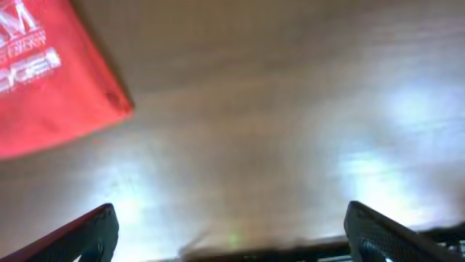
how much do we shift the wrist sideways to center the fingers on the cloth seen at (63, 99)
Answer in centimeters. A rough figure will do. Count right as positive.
-19
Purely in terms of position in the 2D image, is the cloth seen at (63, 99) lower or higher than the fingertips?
higher
